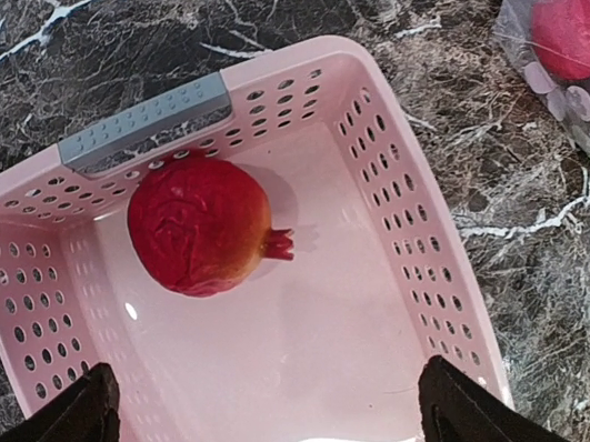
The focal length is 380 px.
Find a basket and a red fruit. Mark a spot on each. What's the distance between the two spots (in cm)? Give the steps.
Basket: at (405, 194), depth ≈ 16.8 cm
Red fruit: at (199, 228), depth ≈ 16.2 cm
Gap in the image plane ≈ 9.4 cm
Depth gap = 16.8 − 16.2 = 0.6 cm
Total distance = √(gap in the image plane² + depth gap²) = √(9.4² + 0.6²) = 9.4 cm
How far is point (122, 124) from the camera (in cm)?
15.4
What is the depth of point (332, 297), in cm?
21.6
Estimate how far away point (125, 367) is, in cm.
20.8
